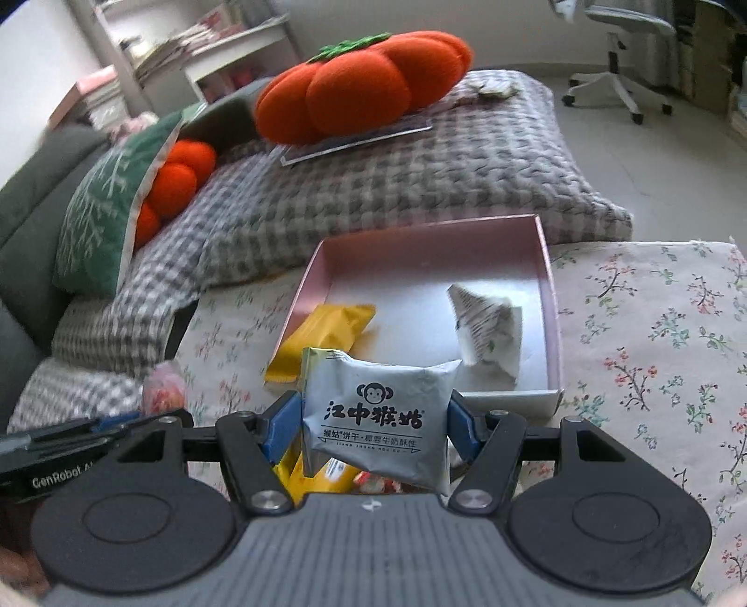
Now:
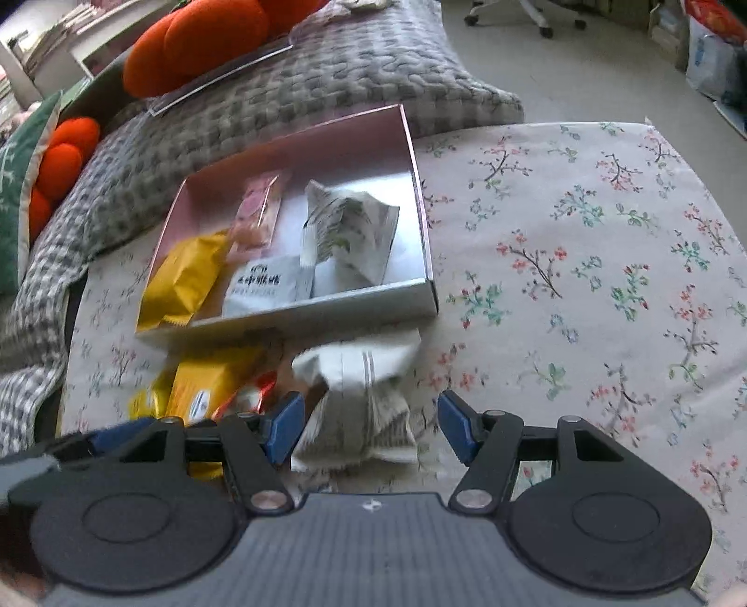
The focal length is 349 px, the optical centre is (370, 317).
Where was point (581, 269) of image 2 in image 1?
[666, 387]
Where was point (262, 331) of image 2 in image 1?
hidden
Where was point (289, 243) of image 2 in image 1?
[426, 329]
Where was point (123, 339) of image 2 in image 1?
[237, 379]
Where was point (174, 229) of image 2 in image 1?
[308, 288]
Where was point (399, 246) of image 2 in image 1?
[526, 350]
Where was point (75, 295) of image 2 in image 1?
[181, 321]
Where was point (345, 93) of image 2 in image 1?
[485, 192]
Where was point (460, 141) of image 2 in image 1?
[579, 254]
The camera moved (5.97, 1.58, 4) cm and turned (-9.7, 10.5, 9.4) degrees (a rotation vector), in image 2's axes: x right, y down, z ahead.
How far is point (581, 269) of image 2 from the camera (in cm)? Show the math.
Same point in image 1: (666, 387)
Lens distortion: too large to triangulate
Depth by eye ≈ 21.9 cm
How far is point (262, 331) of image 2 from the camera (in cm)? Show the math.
Same point in image 1: hidden, so can't triangulate
Depth by eye ≈ 24.3 cm
